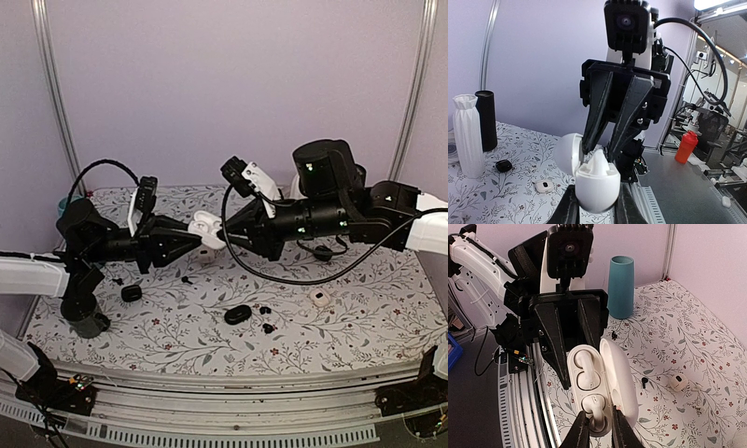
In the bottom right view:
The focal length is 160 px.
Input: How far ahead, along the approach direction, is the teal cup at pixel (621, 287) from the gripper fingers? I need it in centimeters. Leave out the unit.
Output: 43.3
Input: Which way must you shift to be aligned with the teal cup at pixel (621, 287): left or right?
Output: right
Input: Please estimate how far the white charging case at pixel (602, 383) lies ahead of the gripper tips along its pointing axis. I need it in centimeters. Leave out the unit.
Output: 1.6
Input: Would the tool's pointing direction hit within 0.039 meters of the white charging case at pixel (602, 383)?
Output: yes
